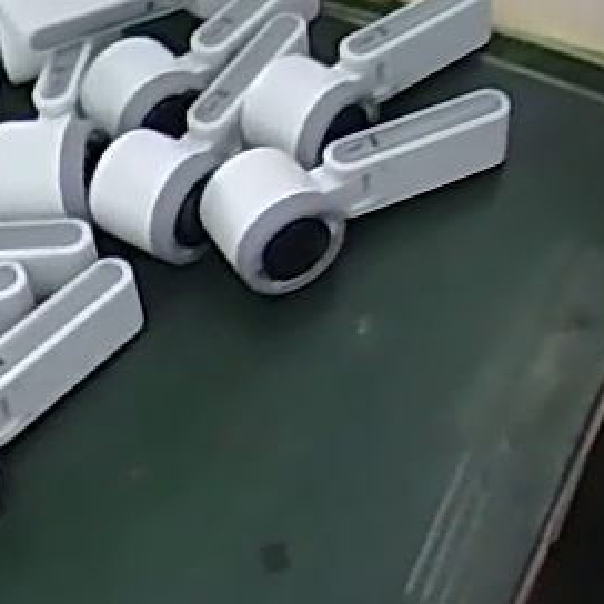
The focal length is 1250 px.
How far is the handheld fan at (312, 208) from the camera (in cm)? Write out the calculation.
Opposite edges: (224, 258), (495, 89)
True size ≈ 16.6 cm
Size in the image = √((495 − 224)² + (258 − 89)²) = 319 px
Depth = focal length × true size / size in the image = 1250 × 16.6 / 319 = 65.0 cm
